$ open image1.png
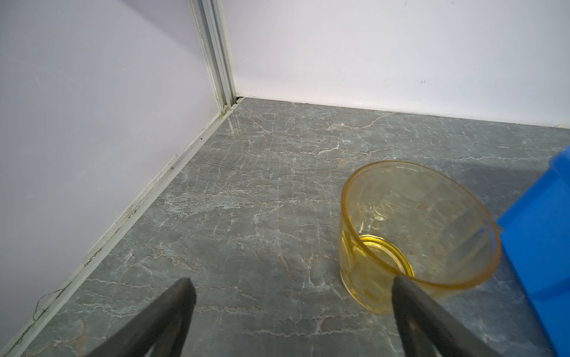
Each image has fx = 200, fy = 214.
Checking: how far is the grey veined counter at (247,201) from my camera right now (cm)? I'd estimate 24.7 centimeters.
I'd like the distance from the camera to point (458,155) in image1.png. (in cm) Around 28.9 centimeters.
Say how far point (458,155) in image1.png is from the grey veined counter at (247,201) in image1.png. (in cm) Close to 30.3 centimeters.
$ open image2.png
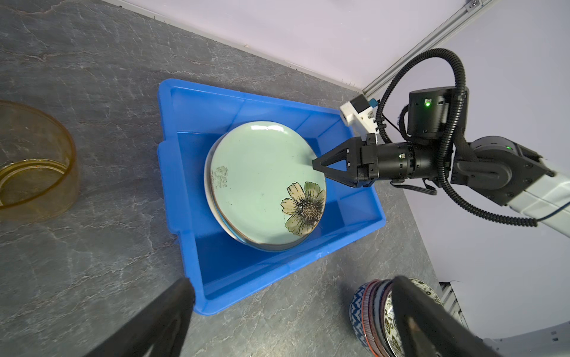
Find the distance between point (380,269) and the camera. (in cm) Roughly 49.4 centimeters.
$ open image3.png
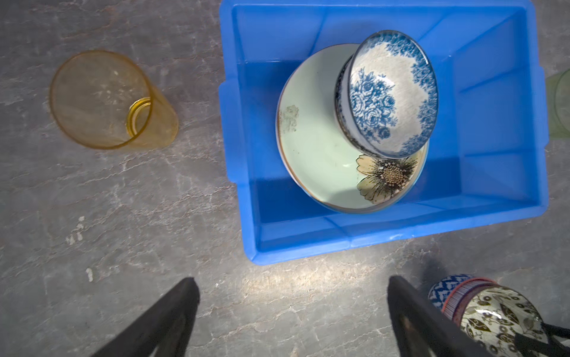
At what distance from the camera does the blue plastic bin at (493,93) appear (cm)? Its depth is about 27.6 centimeters.
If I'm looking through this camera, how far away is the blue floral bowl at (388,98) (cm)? The camera is 24.6 centimeters from the blue floral bowl at (388,98).
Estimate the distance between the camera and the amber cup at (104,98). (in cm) It's roughly 22.2 centimeters from the lens.
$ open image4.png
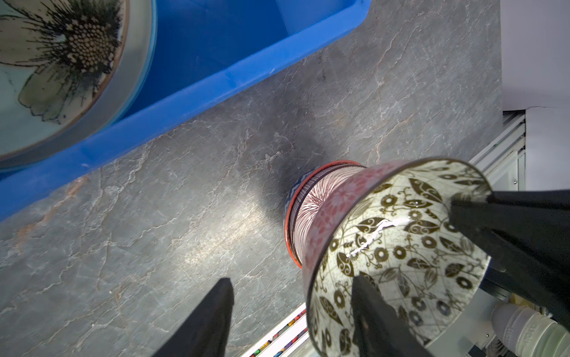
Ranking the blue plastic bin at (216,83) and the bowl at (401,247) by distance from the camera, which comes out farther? It would be the bowl.
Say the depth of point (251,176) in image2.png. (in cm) That's 32.8 centimeters.
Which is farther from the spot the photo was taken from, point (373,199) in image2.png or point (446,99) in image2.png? Point (373,199) in image2.png.
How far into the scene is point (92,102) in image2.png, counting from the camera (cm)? Close to 27.0 centimeters.
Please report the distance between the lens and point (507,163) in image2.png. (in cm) Maybe 24.0 centimeters.
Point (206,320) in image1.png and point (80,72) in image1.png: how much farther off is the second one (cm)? by 5.4 centimeters
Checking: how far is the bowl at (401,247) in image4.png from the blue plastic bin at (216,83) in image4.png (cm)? Looks like 16.3 centimeters.
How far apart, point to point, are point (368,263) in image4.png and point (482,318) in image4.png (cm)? It comes to 66.6 centimeters.
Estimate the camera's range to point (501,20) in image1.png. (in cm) Roughly 29.6 centimeters.
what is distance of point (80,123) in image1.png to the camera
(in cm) The camera is 22.6 centimeters from point (80,123) in image1.png.
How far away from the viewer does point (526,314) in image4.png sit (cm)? Close to 48.7 centimeters.
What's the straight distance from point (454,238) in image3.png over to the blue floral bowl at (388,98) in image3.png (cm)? Around 26.1 centimeters, point to point.
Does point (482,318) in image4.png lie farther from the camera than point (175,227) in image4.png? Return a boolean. True
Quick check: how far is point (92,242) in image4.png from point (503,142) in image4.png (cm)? Estimated: 67.2 centimeters.
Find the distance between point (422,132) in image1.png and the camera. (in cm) Roughly 33.0 centimeters from the viewpoint.
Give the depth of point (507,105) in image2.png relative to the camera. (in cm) Roughly 54.7 centimeters.
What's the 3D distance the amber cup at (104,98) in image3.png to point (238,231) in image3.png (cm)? 21.4 centimeters or so.
